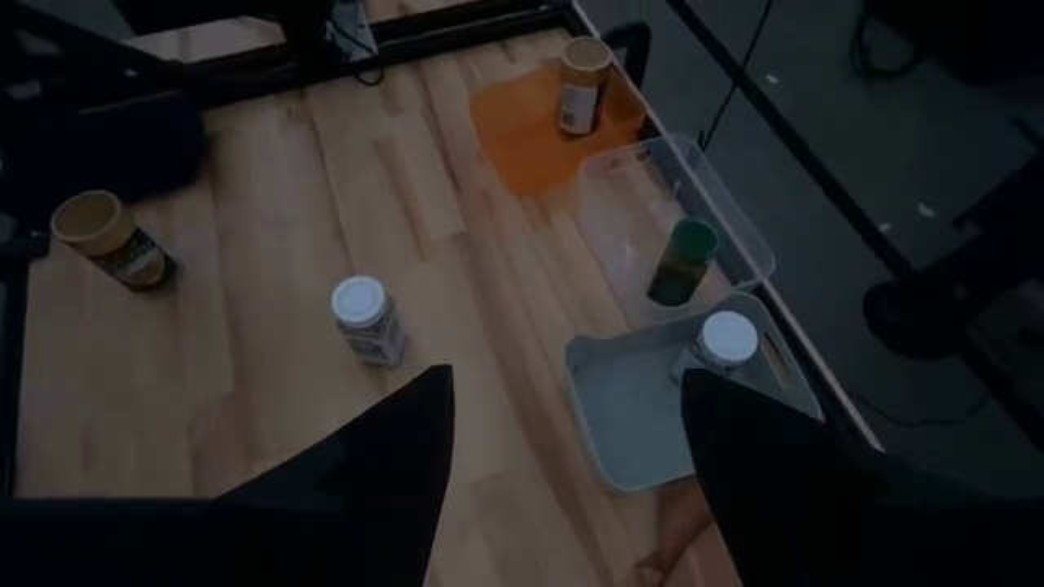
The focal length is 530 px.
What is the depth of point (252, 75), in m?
0.71
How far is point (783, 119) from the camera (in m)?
1.86
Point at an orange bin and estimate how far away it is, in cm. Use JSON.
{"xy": [534, 155], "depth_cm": 66.9}
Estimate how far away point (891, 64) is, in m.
1.96
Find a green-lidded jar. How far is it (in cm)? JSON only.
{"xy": [690, 251], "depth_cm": 48.0}
